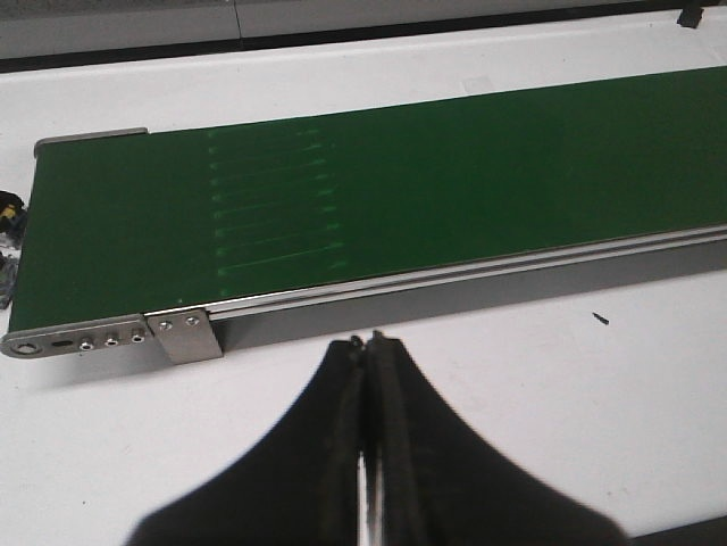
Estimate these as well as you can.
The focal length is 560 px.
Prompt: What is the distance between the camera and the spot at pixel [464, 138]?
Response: Approx. 42 cm.

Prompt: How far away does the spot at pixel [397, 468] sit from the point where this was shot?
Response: Approx. 7 cm.

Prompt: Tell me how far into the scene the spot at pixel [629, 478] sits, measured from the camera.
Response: Approx. 36 cm.

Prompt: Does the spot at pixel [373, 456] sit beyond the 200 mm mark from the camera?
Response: No.

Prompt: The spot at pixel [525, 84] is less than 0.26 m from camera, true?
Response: No.

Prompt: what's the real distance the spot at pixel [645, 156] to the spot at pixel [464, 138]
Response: Approx. 13 cm.

